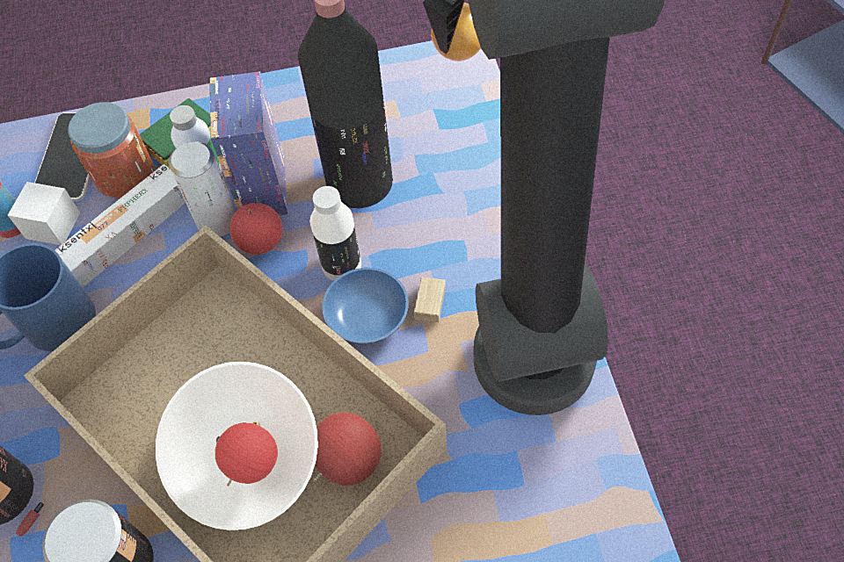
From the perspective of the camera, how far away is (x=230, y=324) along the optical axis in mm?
1065

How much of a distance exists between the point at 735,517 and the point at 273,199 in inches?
42.62

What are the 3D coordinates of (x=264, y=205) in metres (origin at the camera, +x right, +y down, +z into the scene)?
(-0.195, -0.094, 1.095)

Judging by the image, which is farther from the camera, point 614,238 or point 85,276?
point 614,238

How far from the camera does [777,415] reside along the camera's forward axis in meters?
1.749

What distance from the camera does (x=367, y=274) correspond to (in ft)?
3.519

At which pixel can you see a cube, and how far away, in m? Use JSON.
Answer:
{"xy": [44, 213], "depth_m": 1.099}

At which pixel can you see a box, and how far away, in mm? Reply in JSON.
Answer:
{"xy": [121, 226], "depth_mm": 1101}

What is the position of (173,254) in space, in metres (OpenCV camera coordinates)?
(-0.289, -0.031, 1.034)

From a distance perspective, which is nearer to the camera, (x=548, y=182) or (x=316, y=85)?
(x=548, y=182)

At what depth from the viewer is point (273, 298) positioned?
3.379 ft

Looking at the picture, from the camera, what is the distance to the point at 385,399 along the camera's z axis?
987 mm

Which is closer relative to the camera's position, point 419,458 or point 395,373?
point 419,458

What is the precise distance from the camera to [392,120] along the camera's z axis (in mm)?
1222

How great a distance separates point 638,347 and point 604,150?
0.522 m

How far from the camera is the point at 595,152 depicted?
2.399 ft

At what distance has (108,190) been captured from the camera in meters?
1.155

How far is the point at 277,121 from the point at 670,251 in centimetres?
105.3

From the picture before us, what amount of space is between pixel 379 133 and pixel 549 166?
381 millimetres
